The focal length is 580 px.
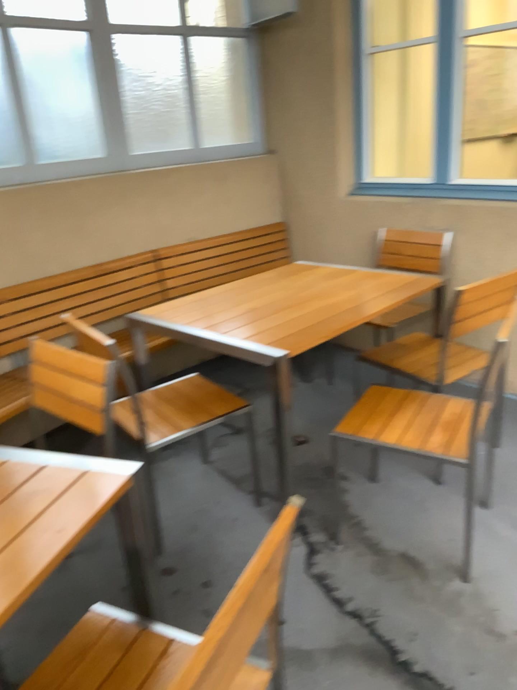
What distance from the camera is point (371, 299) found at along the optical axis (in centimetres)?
249

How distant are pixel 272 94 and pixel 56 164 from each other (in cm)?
152

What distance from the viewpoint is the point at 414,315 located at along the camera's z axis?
9.33 ft

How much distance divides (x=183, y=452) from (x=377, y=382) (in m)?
1.02

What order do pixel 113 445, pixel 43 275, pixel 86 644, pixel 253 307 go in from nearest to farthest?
pixel 86 644 < pixel 113 445 < pixel 253 307 < pixel 43 275

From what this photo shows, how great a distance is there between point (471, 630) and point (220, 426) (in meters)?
1.64

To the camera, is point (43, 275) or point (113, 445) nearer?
point (113, 445)

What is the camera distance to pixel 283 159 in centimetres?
390

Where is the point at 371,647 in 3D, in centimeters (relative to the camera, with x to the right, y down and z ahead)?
(33, 90, 168)

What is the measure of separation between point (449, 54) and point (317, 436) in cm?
208

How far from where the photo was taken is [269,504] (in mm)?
2395

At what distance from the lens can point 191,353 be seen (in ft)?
12.4

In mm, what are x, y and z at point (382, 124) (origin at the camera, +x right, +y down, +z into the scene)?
(880, -1501, 4062)

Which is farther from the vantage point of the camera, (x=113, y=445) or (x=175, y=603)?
(x=113, y=445)

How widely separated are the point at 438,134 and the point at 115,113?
183 centimetres

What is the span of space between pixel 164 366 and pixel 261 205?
1.34m

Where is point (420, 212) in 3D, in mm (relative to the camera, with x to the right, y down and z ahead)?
(916, -700, 3248)

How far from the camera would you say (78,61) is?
10.2 feet

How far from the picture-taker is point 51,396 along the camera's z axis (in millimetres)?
1782

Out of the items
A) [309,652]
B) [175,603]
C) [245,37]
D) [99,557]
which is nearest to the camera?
[309,652]

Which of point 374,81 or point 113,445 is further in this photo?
point 374,81

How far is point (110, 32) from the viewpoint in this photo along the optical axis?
10.5 feet

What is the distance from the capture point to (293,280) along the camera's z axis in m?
2.84
